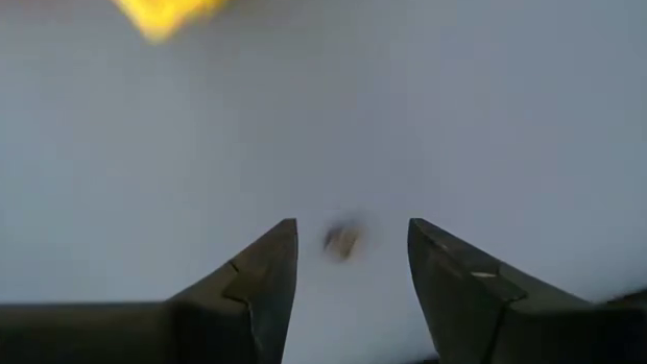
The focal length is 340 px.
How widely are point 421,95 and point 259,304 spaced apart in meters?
0.168

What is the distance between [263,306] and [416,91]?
0.166 m

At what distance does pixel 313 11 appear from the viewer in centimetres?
19.2

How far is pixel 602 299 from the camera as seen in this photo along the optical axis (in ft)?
0.717

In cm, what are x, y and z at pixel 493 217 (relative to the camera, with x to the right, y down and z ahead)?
(10.6, 2.2, 21.2)

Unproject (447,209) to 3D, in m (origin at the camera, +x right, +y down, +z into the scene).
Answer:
(0.078, 0.017, 0.213)

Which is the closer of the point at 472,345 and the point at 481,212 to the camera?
the point at 472,345

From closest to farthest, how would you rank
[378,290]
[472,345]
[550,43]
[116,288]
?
[472,345]
[550,43]
[378,290]
[116,288]

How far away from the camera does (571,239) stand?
0.691ft

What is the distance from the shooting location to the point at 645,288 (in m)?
0.214

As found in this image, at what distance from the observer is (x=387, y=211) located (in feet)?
0.713

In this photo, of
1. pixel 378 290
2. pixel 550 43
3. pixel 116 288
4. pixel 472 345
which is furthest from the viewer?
pixel 116 288

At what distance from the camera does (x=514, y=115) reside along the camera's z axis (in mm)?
196

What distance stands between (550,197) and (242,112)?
19.6cm

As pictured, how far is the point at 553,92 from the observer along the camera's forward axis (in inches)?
7.52

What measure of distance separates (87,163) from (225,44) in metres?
0.128

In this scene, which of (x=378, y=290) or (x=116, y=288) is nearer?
(x=378, y=290)

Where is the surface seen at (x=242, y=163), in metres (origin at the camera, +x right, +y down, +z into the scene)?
(-0.052, -0.012, 0.218)

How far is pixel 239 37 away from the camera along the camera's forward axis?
199mm

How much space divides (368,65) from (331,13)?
0.036 metres

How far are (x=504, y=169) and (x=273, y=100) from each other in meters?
0.146

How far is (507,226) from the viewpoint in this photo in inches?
8.37

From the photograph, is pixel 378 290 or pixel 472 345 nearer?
pixel 472 345
